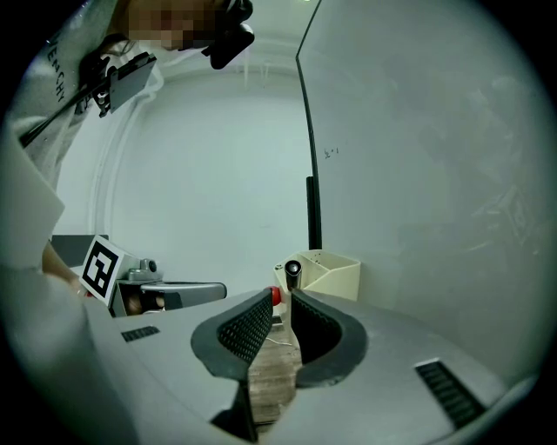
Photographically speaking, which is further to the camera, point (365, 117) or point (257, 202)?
point (257, 202)

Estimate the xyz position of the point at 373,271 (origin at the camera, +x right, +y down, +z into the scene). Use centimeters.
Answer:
(12.4, 6.4, 14.4)

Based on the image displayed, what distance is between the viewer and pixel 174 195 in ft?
4.134

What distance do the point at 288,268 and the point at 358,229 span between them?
124 millimetres

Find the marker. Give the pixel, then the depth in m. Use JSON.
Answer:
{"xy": [293, 272], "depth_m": 0.120}

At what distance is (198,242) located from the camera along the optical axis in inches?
51.03

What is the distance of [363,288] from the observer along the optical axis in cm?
15.7

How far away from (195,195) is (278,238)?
3.426 feet

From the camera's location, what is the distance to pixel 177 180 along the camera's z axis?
126.8 cm

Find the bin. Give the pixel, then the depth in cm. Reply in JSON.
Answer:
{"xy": [336, 274], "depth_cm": 14.6}

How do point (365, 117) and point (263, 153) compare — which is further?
point (263, 153)

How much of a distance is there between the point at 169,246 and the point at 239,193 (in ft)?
3.356

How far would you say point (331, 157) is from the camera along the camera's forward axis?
22.9 cm

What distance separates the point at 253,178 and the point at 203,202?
61.4cm

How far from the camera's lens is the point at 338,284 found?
0.491 feet

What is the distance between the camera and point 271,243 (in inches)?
55.96

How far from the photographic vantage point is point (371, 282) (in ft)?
0.477

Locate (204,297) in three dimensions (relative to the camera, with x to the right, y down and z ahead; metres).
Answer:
(-0.094, 0.096, 0.142)

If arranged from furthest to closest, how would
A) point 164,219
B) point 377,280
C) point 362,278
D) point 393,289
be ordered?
point 164,219
point 362,278
point 377,280
point 393,289
